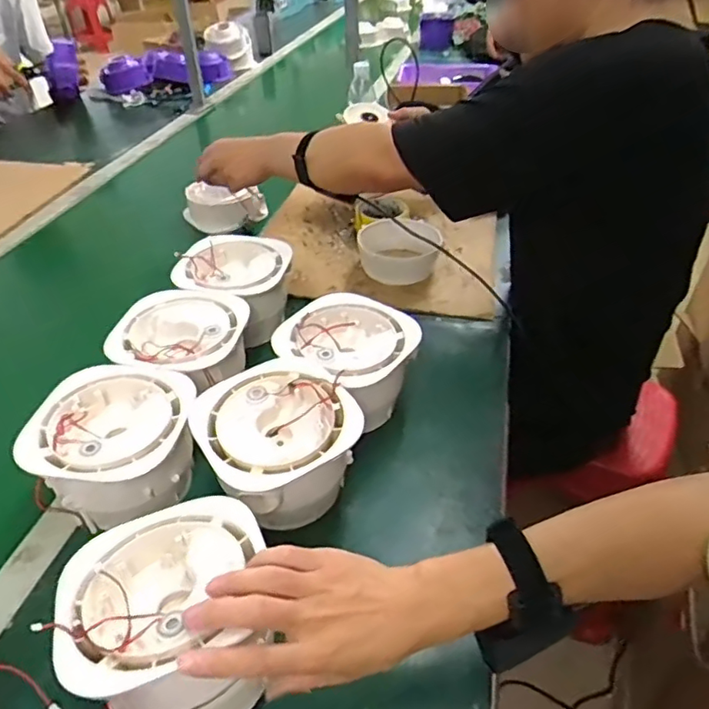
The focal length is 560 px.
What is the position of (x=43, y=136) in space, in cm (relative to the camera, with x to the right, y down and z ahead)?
(-87.8, -61.5, 159.1)

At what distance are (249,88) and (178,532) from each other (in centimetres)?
195.8

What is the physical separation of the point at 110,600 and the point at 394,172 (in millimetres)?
568

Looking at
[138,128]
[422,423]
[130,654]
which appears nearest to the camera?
[130,654]

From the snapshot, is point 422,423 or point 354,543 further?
point 422,423

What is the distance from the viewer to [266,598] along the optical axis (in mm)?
347

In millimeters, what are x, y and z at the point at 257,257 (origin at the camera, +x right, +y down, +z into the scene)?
(-128, -128, 746)

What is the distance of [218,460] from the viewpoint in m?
0.476

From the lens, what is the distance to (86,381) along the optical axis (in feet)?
1.810

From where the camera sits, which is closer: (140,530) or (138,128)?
(140,530)

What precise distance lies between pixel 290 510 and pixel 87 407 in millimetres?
217

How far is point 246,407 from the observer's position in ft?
1.719

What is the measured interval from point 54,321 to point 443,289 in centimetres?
164.6

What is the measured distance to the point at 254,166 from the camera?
2.883 ft

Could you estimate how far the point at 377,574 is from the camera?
1.244 feet

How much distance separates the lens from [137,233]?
1846mm

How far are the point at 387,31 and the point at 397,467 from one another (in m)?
2.459

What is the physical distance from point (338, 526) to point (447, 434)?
162mm

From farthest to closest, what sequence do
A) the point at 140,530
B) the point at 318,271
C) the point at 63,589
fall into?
the point at 318,271 > the point at 140,530 > the point at 63,589

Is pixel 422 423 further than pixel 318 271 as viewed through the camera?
No

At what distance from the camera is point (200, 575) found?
39.3 centimetres

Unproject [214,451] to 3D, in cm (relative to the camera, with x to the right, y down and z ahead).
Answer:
(-12.1, 8.3, 48.5)

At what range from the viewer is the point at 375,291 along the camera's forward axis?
83.5 cm
